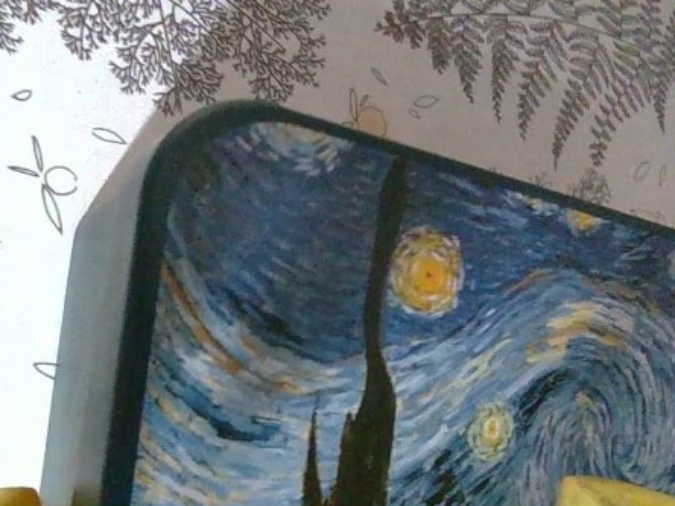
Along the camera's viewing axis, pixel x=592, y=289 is 4.1 inches out.
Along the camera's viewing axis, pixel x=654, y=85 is 9.8 inches out.
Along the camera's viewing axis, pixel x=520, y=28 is 8.3 inches out.
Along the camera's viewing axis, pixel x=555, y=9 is 8.6 inches out.
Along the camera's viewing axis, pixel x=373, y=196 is 3.4 inches out.
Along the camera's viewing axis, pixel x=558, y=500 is 3.7 inches out.
